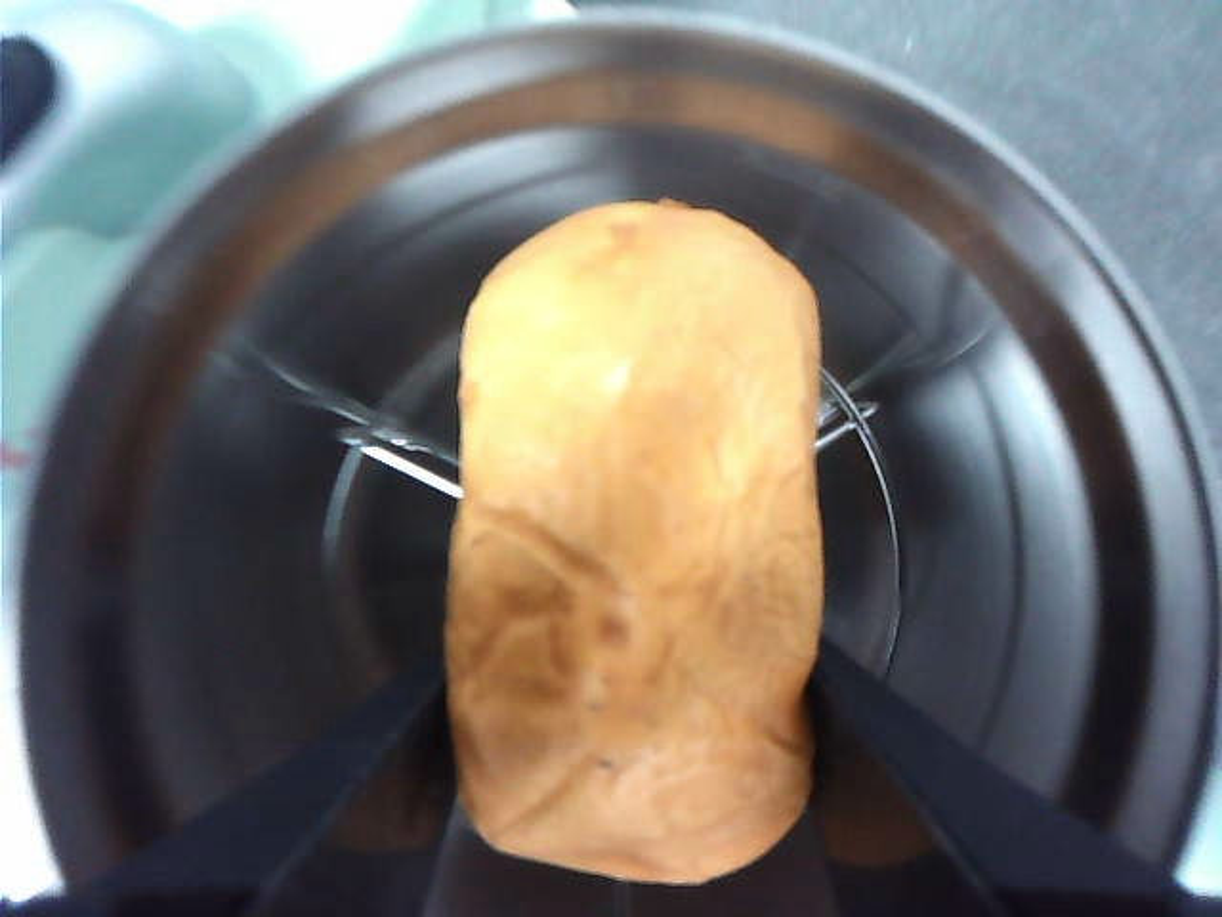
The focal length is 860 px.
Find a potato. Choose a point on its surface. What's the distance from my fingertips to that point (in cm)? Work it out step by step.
Where the fingertips would meet: at (633, 662), depth ≈ 12.3 cm
Potato: at (634, 553), depth ≈ 9.4 cm
Ahead = object depth - fingertip depth = 9.4 - 12.3 = -2.9 cm
Right of the fingertips ≈ 0.0 cm
Down from the fingertips ≈ -1.9 cm
Distance = sqrt(ahead^2 + right^2 + down^2) = sqrt((-2.9)^2 + 0.0^2 + (-1.9)^2) = 3.5 cm
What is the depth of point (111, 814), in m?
0.113
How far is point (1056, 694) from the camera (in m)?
0.127
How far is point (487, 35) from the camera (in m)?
0.106
